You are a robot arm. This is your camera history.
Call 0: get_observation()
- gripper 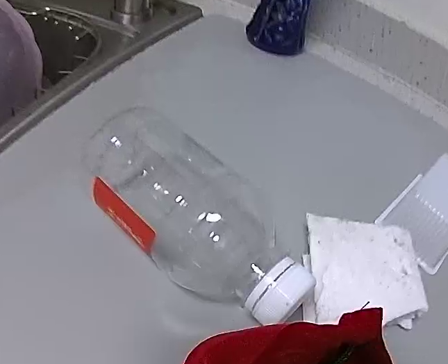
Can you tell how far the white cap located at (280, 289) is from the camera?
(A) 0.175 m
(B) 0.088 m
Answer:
A
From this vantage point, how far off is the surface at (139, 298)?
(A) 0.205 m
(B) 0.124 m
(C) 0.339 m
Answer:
A
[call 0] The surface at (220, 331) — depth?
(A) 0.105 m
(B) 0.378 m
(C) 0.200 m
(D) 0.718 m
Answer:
C
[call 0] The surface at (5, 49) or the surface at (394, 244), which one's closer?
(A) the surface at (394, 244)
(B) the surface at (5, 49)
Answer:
A
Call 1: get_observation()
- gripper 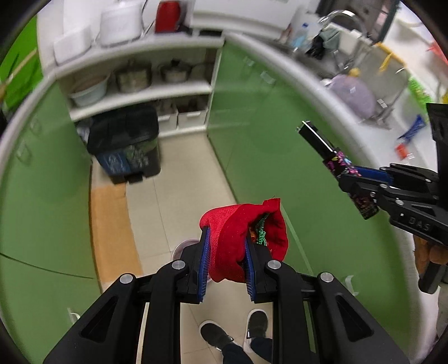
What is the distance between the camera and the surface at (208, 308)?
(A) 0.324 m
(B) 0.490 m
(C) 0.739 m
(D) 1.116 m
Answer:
C
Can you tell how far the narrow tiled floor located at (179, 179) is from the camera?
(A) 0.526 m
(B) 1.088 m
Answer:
B
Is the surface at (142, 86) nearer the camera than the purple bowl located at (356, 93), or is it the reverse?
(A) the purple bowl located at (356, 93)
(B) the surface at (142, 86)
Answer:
A
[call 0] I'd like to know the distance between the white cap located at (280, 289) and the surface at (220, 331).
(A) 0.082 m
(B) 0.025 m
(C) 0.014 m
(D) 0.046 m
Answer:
D
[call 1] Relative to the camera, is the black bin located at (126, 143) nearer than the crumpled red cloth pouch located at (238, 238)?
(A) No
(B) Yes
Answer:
A
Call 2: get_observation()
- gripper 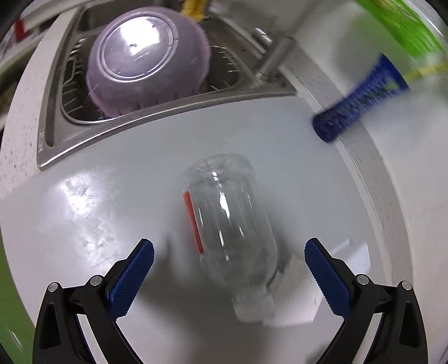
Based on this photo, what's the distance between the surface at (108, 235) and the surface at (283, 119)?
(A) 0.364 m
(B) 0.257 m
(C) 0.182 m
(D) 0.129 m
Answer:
B
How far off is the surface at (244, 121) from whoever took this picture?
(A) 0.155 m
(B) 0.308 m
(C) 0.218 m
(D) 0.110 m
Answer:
C
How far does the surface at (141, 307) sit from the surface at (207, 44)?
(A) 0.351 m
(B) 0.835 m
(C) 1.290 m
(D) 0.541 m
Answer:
A
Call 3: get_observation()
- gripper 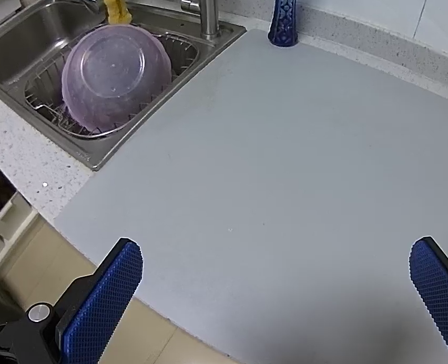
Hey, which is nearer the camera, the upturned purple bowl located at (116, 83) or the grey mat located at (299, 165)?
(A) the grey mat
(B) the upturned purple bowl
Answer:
A
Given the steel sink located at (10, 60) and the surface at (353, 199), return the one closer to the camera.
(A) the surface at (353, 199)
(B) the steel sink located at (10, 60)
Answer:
A
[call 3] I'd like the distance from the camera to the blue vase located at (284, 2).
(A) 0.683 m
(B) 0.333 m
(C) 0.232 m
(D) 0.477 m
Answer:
D
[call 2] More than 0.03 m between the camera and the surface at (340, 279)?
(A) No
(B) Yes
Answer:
B
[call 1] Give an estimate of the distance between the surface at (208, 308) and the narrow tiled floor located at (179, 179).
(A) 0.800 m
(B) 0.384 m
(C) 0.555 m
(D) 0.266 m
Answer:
A
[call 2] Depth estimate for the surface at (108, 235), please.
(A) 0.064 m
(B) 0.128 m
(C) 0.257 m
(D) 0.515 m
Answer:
B
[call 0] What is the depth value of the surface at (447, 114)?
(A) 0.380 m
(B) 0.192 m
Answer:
A
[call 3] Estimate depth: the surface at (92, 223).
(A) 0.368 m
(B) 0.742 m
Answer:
A
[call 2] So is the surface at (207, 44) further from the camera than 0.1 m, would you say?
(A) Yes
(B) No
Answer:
A
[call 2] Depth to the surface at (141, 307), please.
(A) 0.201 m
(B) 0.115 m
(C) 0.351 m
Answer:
B
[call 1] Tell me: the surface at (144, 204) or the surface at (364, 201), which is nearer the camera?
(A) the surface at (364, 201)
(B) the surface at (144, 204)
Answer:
A
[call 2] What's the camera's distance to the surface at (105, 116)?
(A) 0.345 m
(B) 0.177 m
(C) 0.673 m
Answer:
B
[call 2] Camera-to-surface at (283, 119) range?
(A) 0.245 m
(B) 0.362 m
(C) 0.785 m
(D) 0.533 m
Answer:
A
